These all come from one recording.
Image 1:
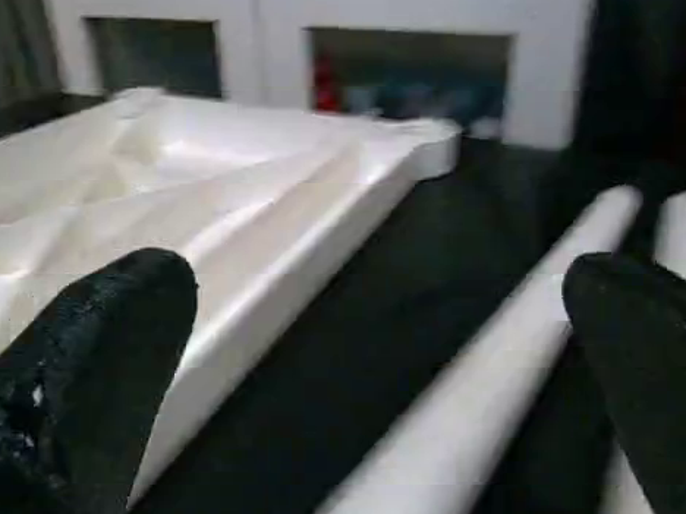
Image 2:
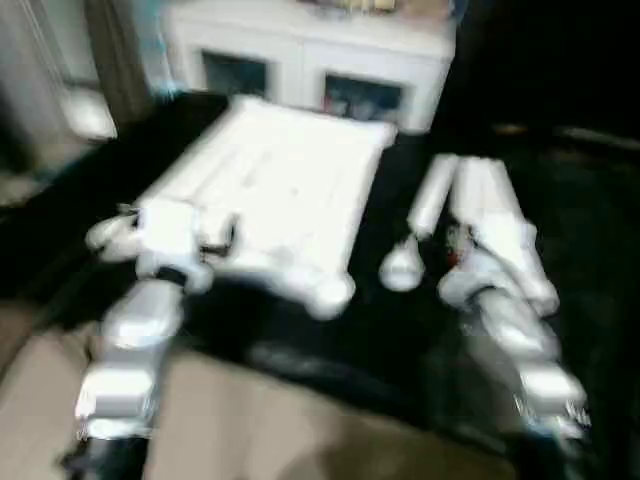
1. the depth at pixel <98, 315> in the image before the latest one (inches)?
2.9 inches or so.
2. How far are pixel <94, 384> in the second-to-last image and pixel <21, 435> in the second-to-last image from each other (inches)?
Estimated: 0.4 inches.
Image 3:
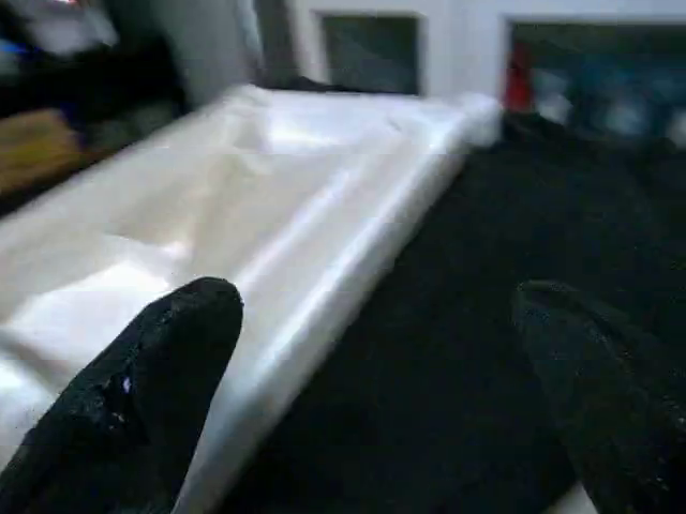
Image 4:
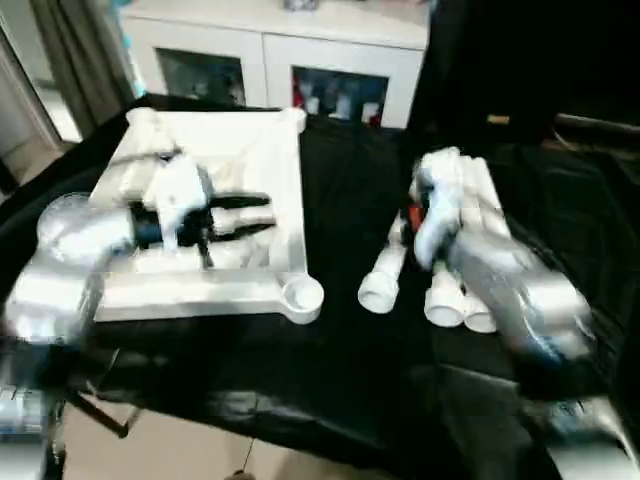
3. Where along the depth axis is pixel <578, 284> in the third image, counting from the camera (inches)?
Its depth is about 11.1 inches.
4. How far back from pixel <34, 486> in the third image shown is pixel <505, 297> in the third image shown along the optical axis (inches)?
It's 8.9 inches farther away.
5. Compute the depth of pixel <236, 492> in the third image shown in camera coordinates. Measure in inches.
Maybe 7.9 inches.
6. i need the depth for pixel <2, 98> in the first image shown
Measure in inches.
Depth: 59.8 inches.
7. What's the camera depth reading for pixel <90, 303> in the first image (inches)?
It's roughly 2.9 inches from the lens.
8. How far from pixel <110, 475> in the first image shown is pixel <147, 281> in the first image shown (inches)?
Estimated: 1.0 inches.
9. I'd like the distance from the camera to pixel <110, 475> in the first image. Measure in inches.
It's 2.9 inches away.
